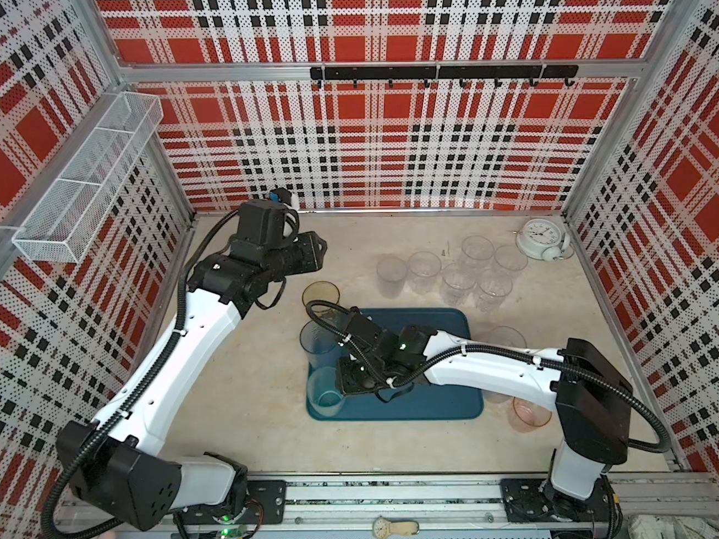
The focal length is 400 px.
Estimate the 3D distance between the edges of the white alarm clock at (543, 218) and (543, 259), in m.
0.130
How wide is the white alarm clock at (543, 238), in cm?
13.9
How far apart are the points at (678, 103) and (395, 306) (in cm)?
75.3
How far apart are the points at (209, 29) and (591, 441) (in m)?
0.986
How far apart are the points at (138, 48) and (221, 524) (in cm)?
97.4
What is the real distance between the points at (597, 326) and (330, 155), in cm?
82.3
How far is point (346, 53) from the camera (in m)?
0.904
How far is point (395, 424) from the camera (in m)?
0.846
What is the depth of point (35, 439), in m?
0.693
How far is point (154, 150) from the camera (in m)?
1.053
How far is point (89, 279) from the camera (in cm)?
83.4
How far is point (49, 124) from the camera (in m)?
0.732
